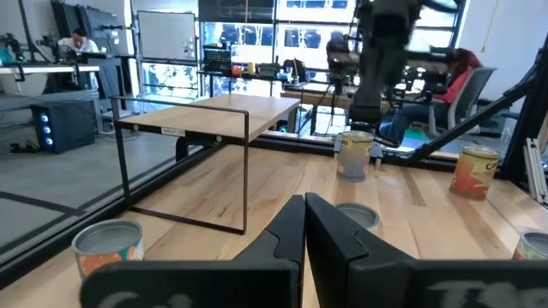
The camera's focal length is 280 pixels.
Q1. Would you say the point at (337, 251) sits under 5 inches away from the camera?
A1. yes

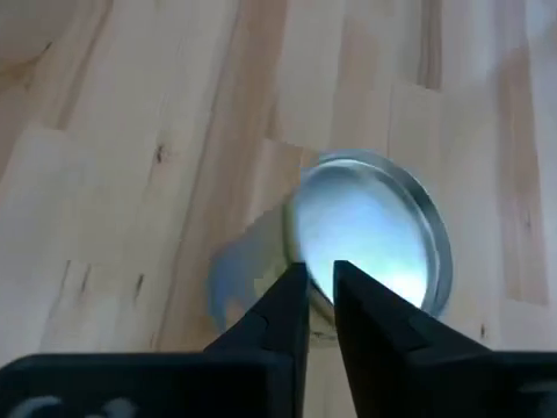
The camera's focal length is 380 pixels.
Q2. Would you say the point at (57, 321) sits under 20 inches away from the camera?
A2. yes

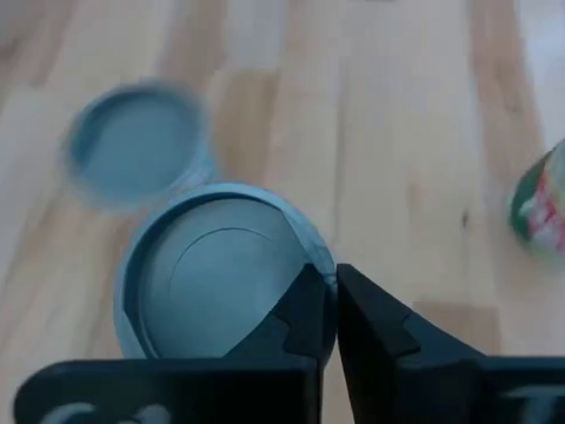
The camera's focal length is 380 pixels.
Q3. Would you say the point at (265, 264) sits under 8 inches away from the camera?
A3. yes

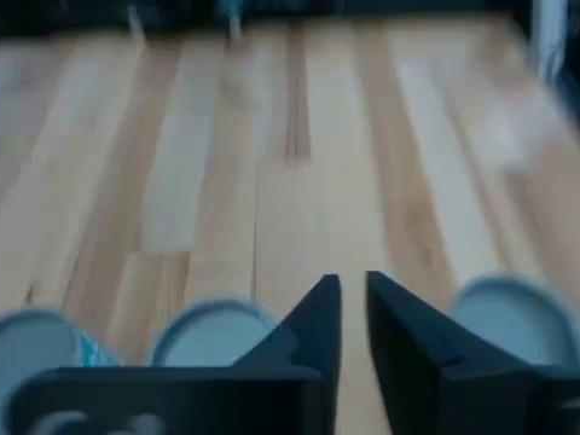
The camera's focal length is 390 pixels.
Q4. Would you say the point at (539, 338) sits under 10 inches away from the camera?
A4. yes

